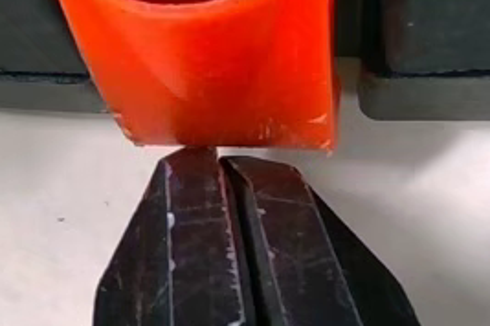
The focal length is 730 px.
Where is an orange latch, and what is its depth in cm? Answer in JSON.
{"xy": [206, 48], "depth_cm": 7.6}
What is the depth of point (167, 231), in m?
0.081
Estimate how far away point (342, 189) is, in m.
0.114
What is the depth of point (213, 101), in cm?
8.5
